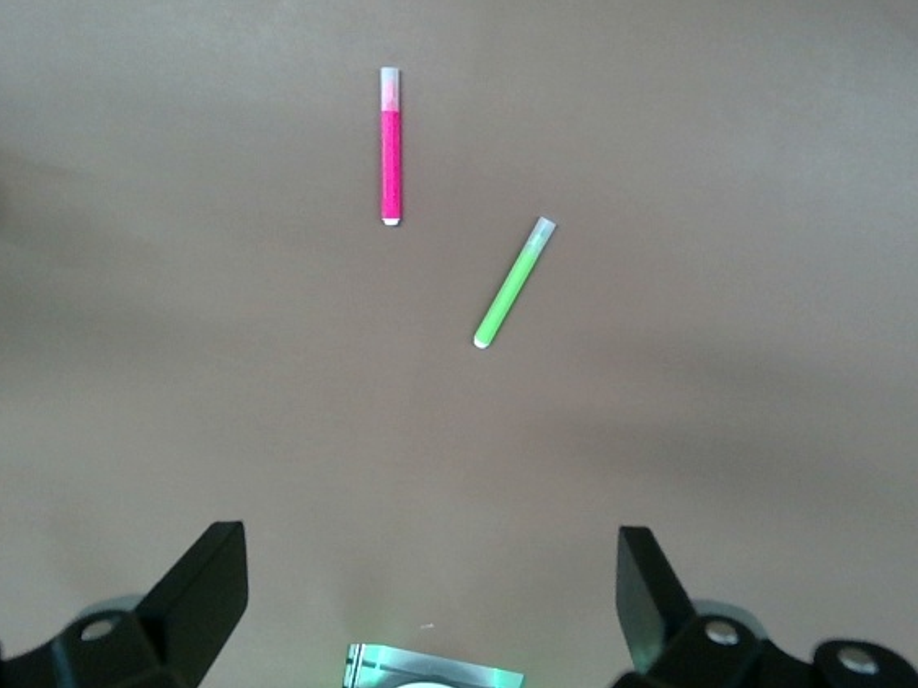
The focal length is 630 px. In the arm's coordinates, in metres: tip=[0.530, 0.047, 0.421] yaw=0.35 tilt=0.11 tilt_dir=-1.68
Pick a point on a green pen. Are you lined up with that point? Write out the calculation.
Green pen: at (511, 289)
Going straight down, the gripper lands at: (487, 276)
Error right in the image ≈ 0.022 m
Error up in the image ≈ -0.011 m
Image right, in the arm's axes = (cos(yaw), sin(yaw)) = (cos(0.35), sin(0.35)) = (0.939, 0.343)
Image up, in the arm's axes = (-sin(yaw), cos(yaw)) = (-0.343, 0.939)
Move = error right * image right + error up * image up = 0.022 * (0.939, 0.343) + (-0.011) * (-0.343, 0.939) = (0.024, -0.003) m
Target = tip + move = (0.530, 0.047) + (0.024, -0.003) = (0.554, 0.044) m
Distance to move = sqrt(0.024^2 + (-0.003)^2) = 0.024 m
Lined up (within 0.02 m)? 0.024 >= 0.02, so no
